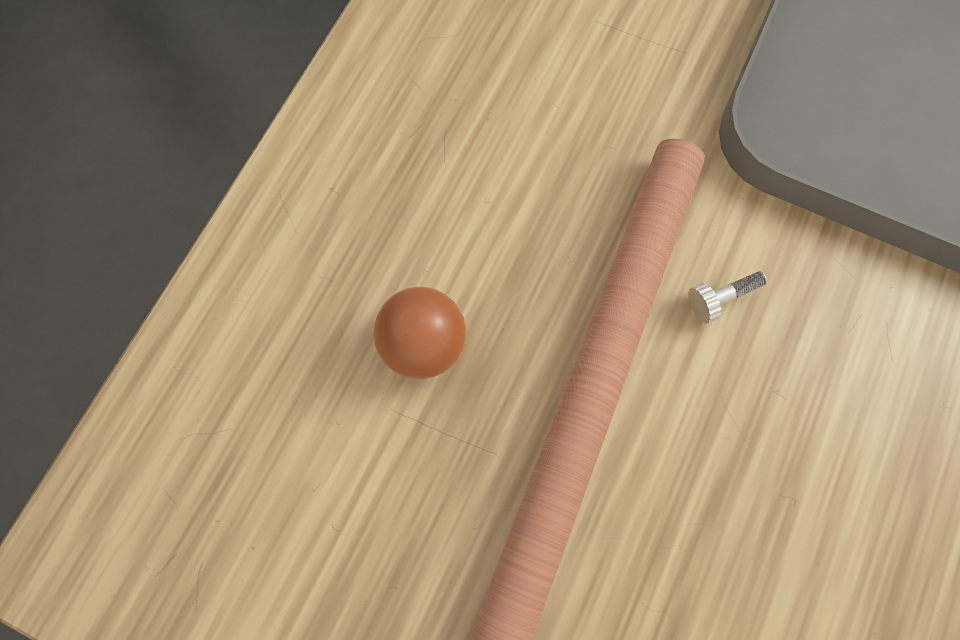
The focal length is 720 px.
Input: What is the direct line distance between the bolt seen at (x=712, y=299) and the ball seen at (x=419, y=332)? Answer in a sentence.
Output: The actual distance between the bolt seen at (x=712, y=299) and the ball seen at (x=419, y=332) is close to 5.5 in.
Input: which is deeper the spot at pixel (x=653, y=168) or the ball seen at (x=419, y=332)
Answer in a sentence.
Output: Of the pair the spot at pixel (x=653, y=168) and the ball seen at (x=419, y=332), the one farther out is the spot at pixel (x=653, y=168).
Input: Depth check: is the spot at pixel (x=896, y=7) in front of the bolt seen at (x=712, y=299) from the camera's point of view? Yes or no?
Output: No
